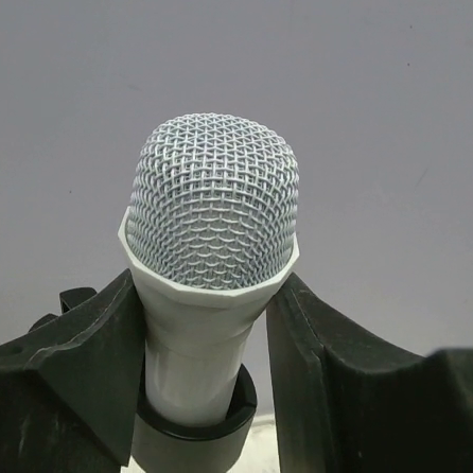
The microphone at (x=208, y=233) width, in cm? 4.1 cm
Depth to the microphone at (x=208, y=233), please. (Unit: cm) 9.3 cm
